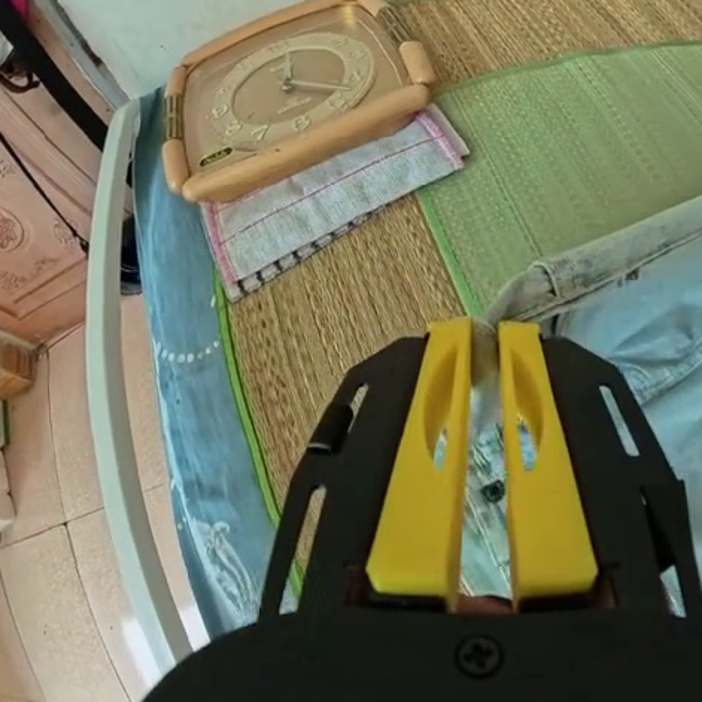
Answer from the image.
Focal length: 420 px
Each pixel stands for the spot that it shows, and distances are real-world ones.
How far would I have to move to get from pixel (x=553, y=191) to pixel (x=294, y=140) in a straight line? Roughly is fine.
As the crow flies, pixel (x=553, y=191) to pixel (x=294, y=140) is 40 cm.
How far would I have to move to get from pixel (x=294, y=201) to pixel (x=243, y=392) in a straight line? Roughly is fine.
As the crow flies, pixel (x=294, y=201) to pixel (x=243, y=392) is 29 cm.
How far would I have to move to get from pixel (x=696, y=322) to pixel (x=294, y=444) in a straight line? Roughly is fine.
As the crow flies, pixel (x=696, y=322) to pixel (x=294, y=444) is 57 cm.
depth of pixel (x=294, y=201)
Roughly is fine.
In camera coordinates, pixel (x=294, y=201) has a depth of 64 cm.
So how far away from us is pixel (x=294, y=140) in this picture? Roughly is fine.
The z-distance from the camera to pixel (x=294, y=140) is 59 cm.
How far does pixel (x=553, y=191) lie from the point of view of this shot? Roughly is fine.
Pixel (x=553, y=191) appears at a camera distance of 57 cm.
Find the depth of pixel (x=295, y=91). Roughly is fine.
Pixel (x=295, y=91) is at a depth of 69 cm.
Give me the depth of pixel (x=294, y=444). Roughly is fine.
Pixel (x=294, y=444) sits 56 cm from the camera.
